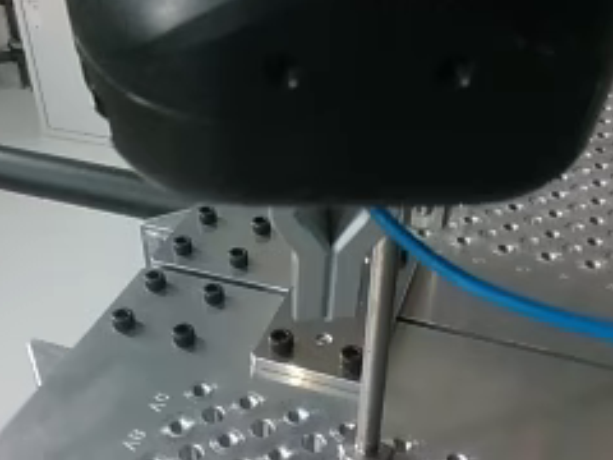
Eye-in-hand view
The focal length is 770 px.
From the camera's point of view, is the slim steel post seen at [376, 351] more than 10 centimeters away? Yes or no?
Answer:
Yes
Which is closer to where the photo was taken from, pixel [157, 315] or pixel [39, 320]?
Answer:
pixel [157, 315]
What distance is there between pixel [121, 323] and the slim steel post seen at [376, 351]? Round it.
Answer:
Straight line: 13 centimeters.
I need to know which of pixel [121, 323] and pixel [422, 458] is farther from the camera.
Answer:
Pixel [121, 323] lies farther out.
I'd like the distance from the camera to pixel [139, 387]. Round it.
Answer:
Its depth is about 31 centimeters.
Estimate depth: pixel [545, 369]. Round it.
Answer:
Close to 32 centimeters.
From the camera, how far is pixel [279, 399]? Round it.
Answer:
Estimated at 30 centimeters.
